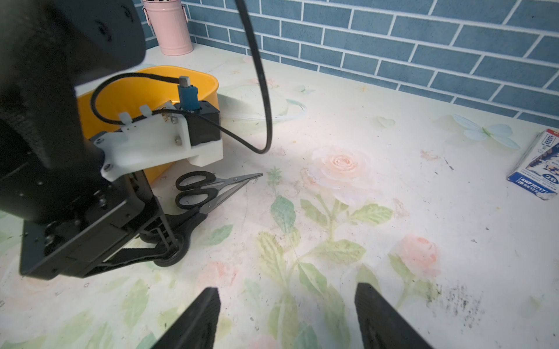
[request] Give the depth of the spot at pixel (406,184) relative to the camera. (Unit: inches) Roughly is fine. Digits only.
[reply] 11
[request] is the spot at pixel (435,331) closer than 4.2 inches to the camera
Return a boolean.
[reply] false
[request] How far away from the viewer does the spot at pixel (61,295) sit? (Unit: inches) Roughly is fine. Digits only.
[reply] 7
[request] How distant is the spot at pixel (437,153) from the spot at pixel (373,252)? (Unit: inches) Roughly is fine. Digits only.
[reply] 9
[request] As seen in the photo, which lies farther from the camera: the spot at pixel (373,252) or the spot at pixel (484,188)?
[reply] spot at pixel (484,188)
[request] Is the spot at pixel (437,153) more than 5 inches from where the picture was taken? Return a boolean.
[reply] true
[request] What is the true 3D distance from the spot at pixel (484,188) to the spot at pixel (61,295)? (Unit: inches) Roughly is fine. Digits only.
[reply] 21
[request] depth from camera for the spot at pixel (238,75)
(Unit: inches) Roughly is fine. Digits only.
[reply] 21
